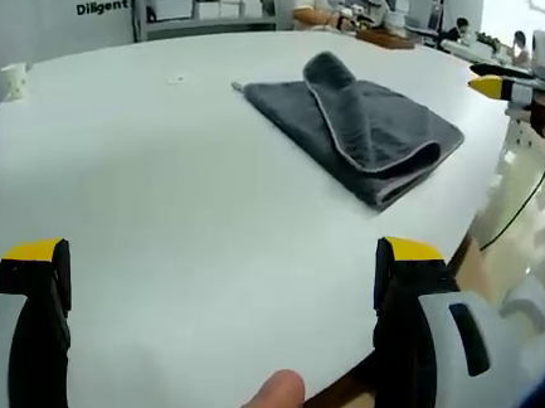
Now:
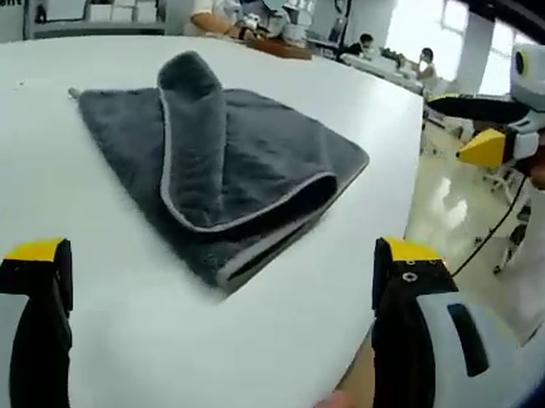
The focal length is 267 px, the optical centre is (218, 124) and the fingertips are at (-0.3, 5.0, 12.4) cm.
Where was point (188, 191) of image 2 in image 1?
[352, 150]
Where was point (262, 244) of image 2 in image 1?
[397, 183]
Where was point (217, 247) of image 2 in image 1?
[374, 181]
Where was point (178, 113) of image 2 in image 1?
[326, 100]
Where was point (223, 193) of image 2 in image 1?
[371, 152]
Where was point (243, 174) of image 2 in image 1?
[381, 140]
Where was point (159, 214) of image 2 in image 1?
[335, 165]
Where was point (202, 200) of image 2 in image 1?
[363, 154]
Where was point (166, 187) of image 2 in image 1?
[340, 146]
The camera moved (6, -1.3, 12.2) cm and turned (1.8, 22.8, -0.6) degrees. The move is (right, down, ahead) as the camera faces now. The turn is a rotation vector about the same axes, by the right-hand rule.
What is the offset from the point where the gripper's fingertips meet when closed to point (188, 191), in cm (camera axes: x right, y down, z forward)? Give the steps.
Match in image 1: (352, 150)
Lens distortion: too large to triangulate
Estimated depth ≈ 20.9 cm
Right of the camera ≈ -2.4 cm
Down from the camera ≈ 5.4 cm
From the fingertips = (right, down, depth) - fingertips = (-2.4, 5.4, 20.9) - (-0.3, 5.0, 12.4) = (-2.1, 0.4, 8.5) cm
Is that point where the fingertips would close? no
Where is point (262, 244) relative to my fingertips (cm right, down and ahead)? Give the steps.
Match in image 1: (397, 183)
Lens distortion: large, but it mostly cancels out here
Without the rotation = (397, 183) rotated by (-1.8, -22.8, 0.6) degrees = (270, 183)
Disparity in y = 183 - 244 = -61 px
Pixels from centre = 183 - 124 = 59 px
Depth = (focal length × move down - pixels from centre × move ahead) / disparity = (267 × (-1.3) - 59 × 12.2) / (-61) = (-347.1 - 719.8) / (-61) = -1066.9 / (-61) = 17.5 cm
Right of the camera ≈ 3.1 cm
Down from the camera ≈ 8.6 cm
From the fingertips = (right, down, depth) - fingertips = (3.1, 8.6, 17.5) - (-0.3, 5.0, 12.4) = (3.4, 3.6, 5.1) cm
Is that point where the fingertips would close? no
